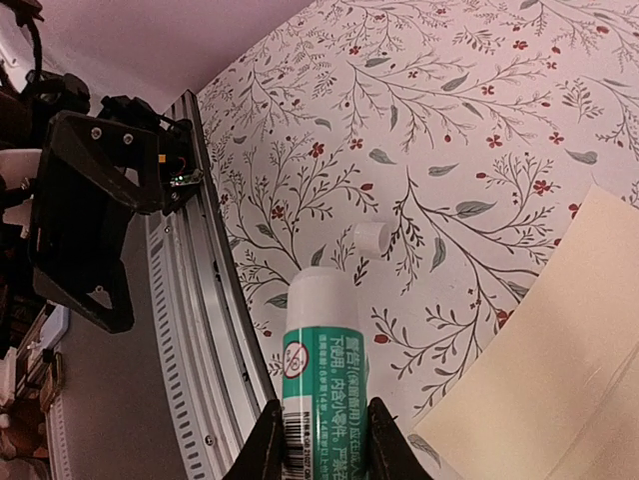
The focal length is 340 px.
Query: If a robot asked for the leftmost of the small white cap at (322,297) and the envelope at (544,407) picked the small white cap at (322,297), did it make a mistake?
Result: no
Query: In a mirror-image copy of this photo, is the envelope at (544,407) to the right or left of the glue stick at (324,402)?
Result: left
